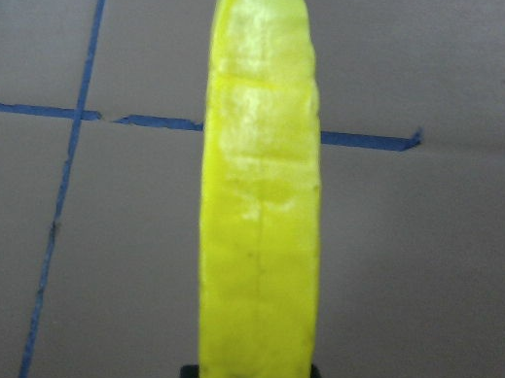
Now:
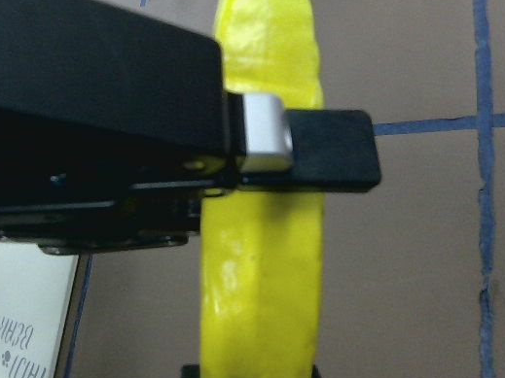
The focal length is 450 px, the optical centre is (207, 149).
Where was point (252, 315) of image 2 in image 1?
moved
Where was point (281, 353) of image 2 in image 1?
moved
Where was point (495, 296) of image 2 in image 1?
[56, 233]
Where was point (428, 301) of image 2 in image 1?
[24, 234]
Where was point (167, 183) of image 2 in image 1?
moved
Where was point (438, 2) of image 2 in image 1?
[75, 16]
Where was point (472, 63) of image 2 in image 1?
[82, 70]
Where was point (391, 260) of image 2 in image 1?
[11, 206]
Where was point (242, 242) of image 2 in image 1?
moved
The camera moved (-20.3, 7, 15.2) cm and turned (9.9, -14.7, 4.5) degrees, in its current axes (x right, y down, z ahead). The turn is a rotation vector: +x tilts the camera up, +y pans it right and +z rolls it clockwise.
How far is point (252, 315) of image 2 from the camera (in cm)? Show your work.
In image 1: it moved, so can't triangulate
Estimated depth ≈ 11.8 cm
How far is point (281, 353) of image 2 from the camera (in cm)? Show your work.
In image 1: it moved, so can't triangulate
Estimated depth ≈ 11.9 cm
